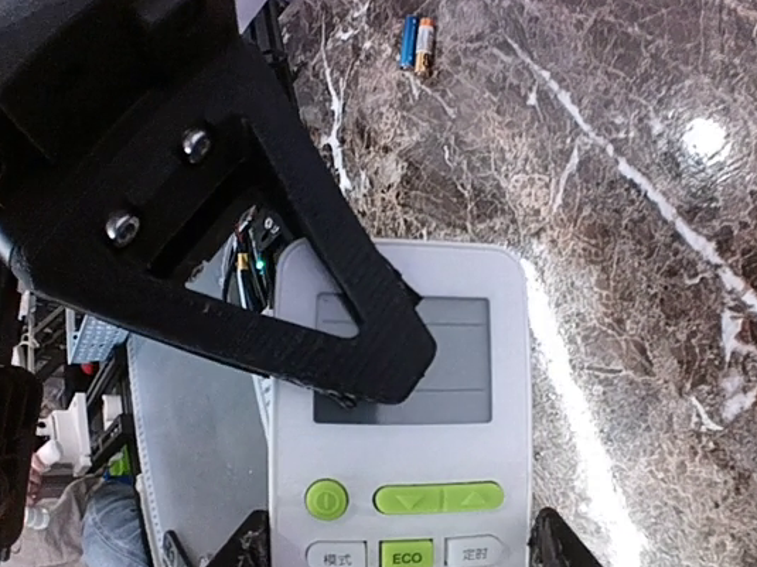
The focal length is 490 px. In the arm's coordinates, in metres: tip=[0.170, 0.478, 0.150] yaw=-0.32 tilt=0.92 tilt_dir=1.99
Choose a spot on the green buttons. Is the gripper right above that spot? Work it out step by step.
Green buttons: pixel (439, 497)
Where the gripper would land: (401, 535)
Error right in the image ≈ 0.009 m
Error up in the image ≈ 0.010 m
Image right, in the arm's axes = (cos(yaw), sin(yaw)) = (cos(-0.32), sin(-0.32)) = (0.949, -0.315)
Image up, in the arm's axes = (-sin(yaw), cos(yaw)) = (0.315, 0.949)
Move = error right · image right + error up · image up = 0.009 · (0.949, -0.315) + 0.010 · (0.315, 0.949) = (0.012, 0.007) m
Target = tip + move = (0.170, 0.478) + (0.012, 0.007) = (0.182, 0.485) m
Length of the move = √(0.012² + 0.007²) = 0.014 m
Lined up (within 0.02 m)? 0.014 < 0.02, so yes
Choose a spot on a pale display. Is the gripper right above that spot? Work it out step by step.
Pale display: pixel (442, 331)
Where the gripper would land: (401, 535)
Error right in the image ≈ 0.009 m
Error up in the image ≈ 0.044 m
Image right, in the arm's axes = (cos(yaw), sin(yaw)) = (cos(-0.32), sin(-0.32)) = (0.949, -0.315)
Image up, in the arm's axes = (-sin(yaw), cos(yaw)) = (0.315, 0.949)
Move = error right · image right + error up · image up = 0.009 · (0.949, -0.315) + 0.044 · (0.315, 0.949) = (0.022, 0.039) m
Target = tip + move = (0.170, 0.478) + (0.022, 0.039) = (0.192, 0.517) m
Length of the move = √(0.022² + 0.039²) = 0.045 m
Lined up (within 0.02 m)? 0.045 ≥ 0.02, so no
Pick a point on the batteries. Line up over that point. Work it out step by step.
Batteries: pixel (416, 44)
Where the gripper would land: (401, 535)
Error right in the image ≈ -0.097 m (measured in the arm's xy plane; from this camera angle, the point appears right of the landing spot)
Error up in the image ≈ 0.249 m
Image right, in the arm's axes = (cos(yaw), sin(yaw)) = (cos(-0.32), sin(-0.32)) = (0.949, -0.315)
Image up, in the arm's axes = (-sin(yaw), cos(yaw)) = (0.315, 0.949)
Move = error right · image right + error up · image up = -0.097 · (0.949, -0.315) + 0.249 · (0.315, 0.949) = (-0.014, 0.267) m
Target = tip + move = (0.170, 0.478) + (-0.014, 0.267) = (0.156, 0.745) m
Length of the move = √((-0.014)² + 0.267²) = 0.267 m
Lined up before moving (within 0.02 m)? 0.267 ≥ 0.02, so no
